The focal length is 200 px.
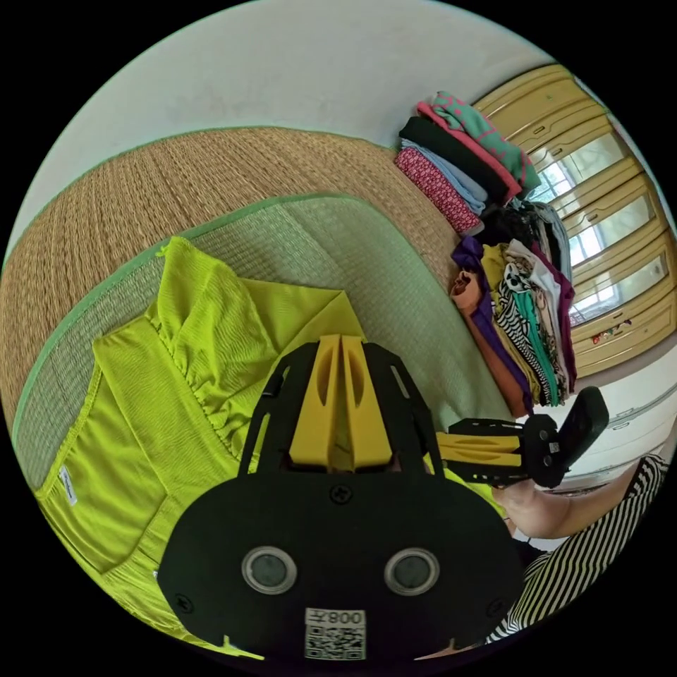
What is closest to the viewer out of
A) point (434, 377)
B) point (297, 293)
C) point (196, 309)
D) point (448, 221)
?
point (196, 309)

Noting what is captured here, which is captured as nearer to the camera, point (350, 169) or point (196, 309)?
point (196, 309)

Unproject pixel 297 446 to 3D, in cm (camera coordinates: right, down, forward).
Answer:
(-1.5, 3.6, 6.5)

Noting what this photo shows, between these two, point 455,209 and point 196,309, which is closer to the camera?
point 196,309

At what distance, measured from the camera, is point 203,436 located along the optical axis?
5.08 inches

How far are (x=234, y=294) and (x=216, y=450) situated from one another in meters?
0.130

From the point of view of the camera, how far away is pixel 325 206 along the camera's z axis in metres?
0.287

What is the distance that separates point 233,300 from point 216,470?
14.2cm

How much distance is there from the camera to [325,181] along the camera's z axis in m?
0.322

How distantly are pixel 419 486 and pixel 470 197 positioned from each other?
91.9 centimetres

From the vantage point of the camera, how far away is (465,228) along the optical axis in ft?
1.970

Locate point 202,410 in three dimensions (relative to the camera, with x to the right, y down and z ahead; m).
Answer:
(-0.112, 0.053, 0.133)

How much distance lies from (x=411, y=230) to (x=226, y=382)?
515 millimetres

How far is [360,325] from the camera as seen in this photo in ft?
0.809

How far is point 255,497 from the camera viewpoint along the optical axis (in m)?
0.044

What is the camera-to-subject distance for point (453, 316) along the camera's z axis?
40.1cm

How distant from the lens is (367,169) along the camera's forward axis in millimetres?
443

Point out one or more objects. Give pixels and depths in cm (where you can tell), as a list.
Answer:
- striped sleeve (592, 536)
- brown straw mat (141, 204)
- pale green mat (395, 282): 31.8 cm
- plain pale wall (282, 70)
- yellow green short sleeve (176, 395): 12.6 cm
